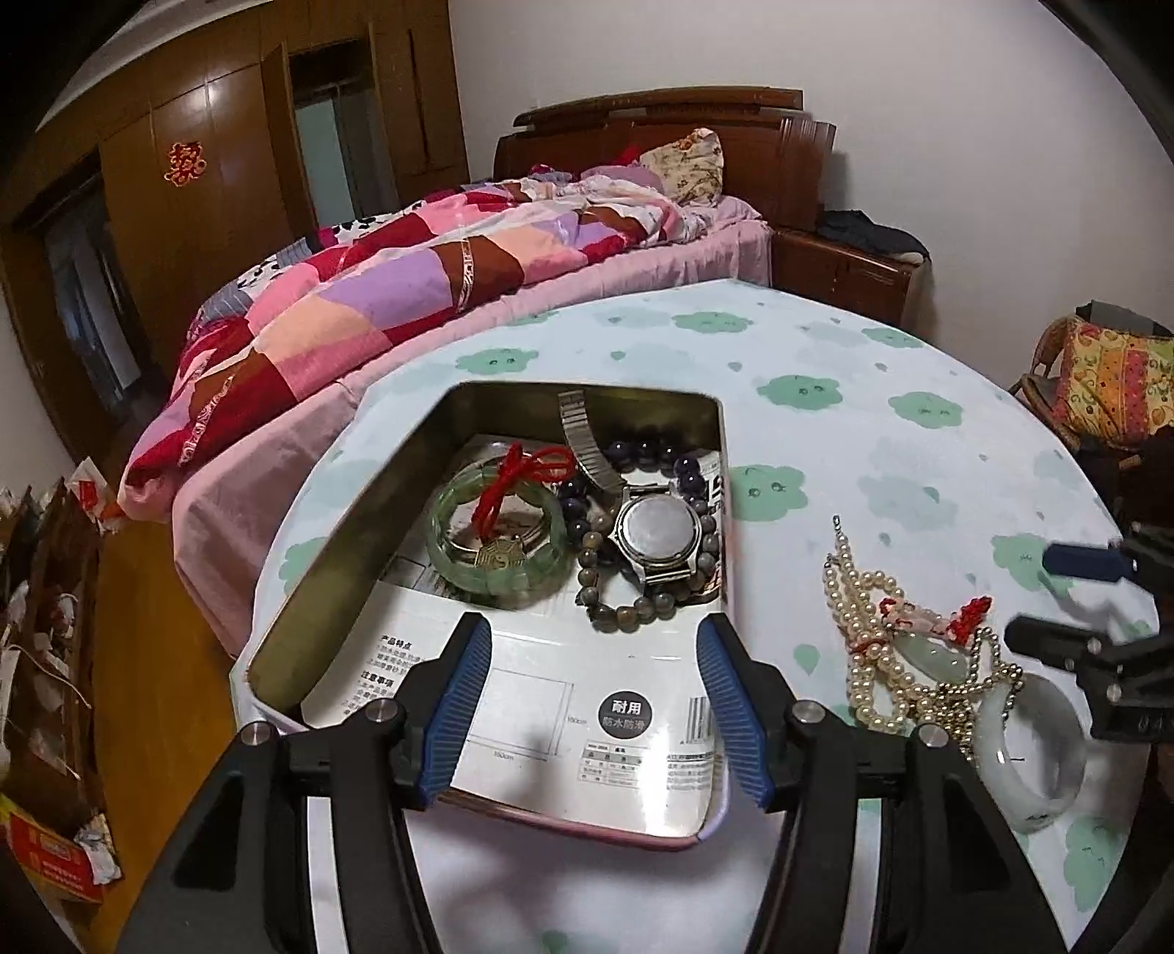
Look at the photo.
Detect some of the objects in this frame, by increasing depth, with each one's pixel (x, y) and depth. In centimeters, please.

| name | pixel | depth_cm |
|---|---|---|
| pearl necklace | [874, 657] | 14.9 |
| brown bead bracelet | [663, 604] | 17.3 |
| silver wristwatch | [659, 533] | 18.0 |
| green jade bangle | [501, 567] | 18.3 |
| dark bead bracelet | [650, 450] | 23.9 |
| colorful patchwork quilt | [324, 306] | 67.5 |
| wooden nightstand | [810, 266] | 127.9 |
| yellow floral cushion | [690, 169] | 132.8 |

